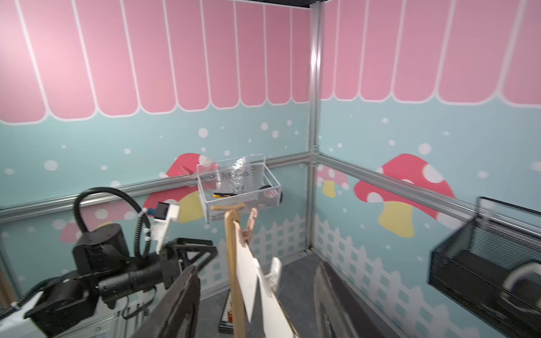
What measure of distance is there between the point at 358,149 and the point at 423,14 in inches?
14.14

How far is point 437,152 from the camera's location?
1.805 feet

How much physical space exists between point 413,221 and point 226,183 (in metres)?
0.551

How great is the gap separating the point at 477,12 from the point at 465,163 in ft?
0.946

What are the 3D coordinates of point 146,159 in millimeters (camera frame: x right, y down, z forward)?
(-385, -28, 622)

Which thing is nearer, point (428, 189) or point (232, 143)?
point (428, 189)

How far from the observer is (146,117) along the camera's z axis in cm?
59.5

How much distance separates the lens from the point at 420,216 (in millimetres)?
608

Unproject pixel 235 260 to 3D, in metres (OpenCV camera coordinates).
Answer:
(-0.077, 0.179, 0.446)

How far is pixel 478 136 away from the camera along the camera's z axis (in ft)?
1.577

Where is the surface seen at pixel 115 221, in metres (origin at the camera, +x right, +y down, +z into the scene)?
(-0.484, 0.153, 0.623)

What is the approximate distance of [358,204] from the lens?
0.776m

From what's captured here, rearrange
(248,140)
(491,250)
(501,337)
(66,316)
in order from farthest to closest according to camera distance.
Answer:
(248,140)
(501,337)
(491,250)
(66,316)

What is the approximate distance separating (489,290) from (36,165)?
3.191 feet

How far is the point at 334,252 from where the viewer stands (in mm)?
921

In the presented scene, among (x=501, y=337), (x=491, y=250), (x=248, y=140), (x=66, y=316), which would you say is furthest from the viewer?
(x=248, y=140)

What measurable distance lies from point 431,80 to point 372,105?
0.157 metres

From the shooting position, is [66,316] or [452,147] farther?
[452,147]

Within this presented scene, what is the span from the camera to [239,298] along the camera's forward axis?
0.501 meters

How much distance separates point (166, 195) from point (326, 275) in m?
0.699

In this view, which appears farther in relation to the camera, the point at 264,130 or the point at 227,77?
the point at 264,130

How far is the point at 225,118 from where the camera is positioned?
2.332ft

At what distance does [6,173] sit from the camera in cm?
47.4
